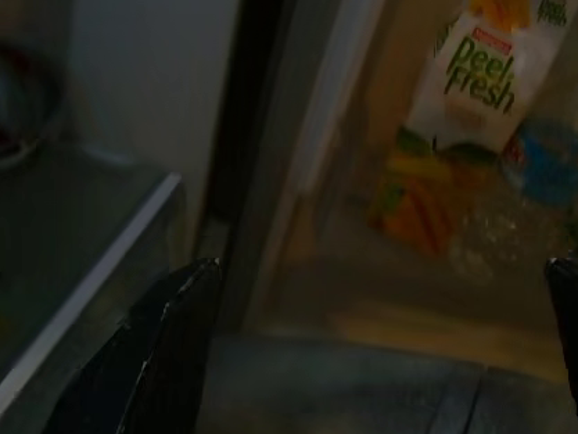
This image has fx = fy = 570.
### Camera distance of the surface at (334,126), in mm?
around 440 millimetres

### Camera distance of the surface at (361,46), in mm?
around 397 millimetres

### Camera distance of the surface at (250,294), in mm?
around 593 millimetres

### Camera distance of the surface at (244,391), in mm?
around 283 millimetres

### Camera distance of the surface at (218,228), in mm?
around 559 millimetres

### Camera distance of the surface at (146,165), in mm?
around 526 millimetres

